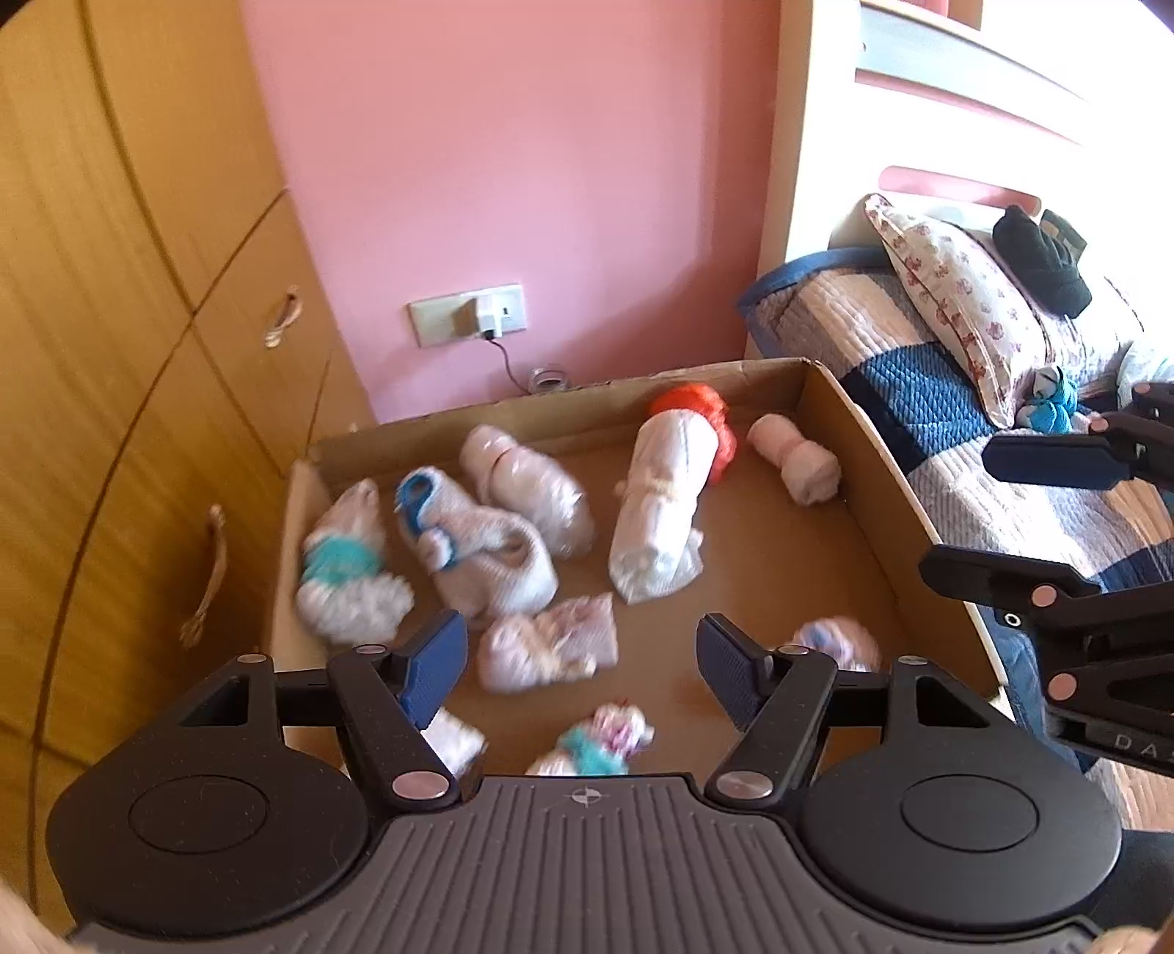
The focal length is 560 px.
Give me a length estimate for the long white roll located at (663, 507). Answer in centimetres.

9.6

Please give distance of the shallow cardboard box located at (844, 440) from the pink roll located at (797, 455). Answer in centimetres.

3.2

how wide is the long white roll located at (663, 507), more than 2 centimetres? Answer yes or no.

yes

